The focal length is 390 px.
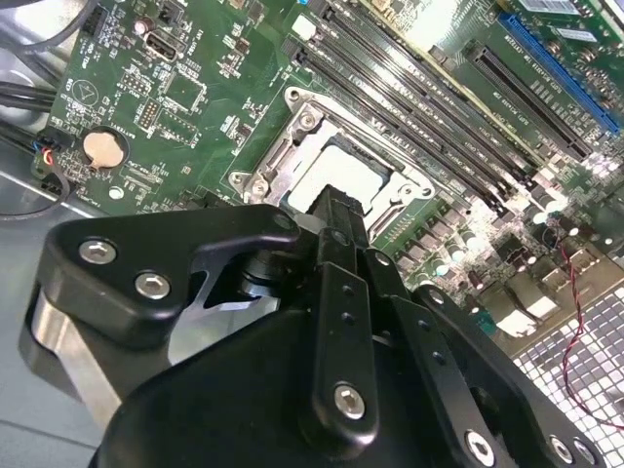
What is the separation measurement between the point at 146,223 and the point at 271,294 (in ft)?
0.142

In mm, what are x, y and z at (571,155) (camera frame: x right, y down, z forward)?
(145, -42, 212)

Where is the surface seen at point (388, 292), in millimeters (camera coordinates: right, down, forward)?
(22, 18, 111)

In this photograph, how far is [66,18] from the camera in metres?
0.185

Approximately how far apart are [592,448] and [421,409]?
4.3cm

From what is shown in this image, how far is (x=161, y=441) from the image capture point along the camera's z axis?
0.172 feet

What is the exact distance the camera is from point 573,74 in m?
0.178

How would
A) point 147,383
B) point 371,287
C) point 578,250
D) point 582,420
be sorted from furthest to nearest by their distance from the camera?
point 582,420, point 578,250, point 371,287, point 147,383

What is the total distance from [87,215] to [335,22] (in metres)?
0.172

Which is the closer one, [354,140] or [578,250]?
[354,140]

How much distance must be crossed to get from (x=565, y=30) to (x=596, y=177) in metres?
0.120

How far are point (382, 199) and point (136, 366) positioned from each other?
17.6 cm

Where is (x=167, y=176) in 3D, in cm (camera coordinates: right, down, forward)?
(-8.1, -3.1, 21.8)

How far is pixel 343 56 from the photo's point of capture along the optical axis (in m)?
0.185

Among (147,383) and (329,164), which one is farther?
(329,164)

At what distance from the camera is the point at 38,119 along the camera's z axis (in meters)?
0.213

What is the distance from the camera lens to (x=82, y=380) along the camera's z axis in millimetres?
69

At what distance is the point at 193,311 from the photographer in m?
0.097

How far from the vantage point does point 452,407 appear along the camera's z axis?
0.236 feet

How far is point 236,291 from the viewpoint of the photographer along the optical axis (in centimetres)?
11.0

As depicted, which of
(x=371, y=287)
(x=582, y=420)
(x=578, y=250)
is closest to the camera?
(x=371, y=287)

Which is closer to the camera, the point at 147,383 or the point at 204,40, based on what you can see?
the point at 147,383

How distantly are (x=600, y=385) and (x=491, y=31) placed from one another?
0.289 metres
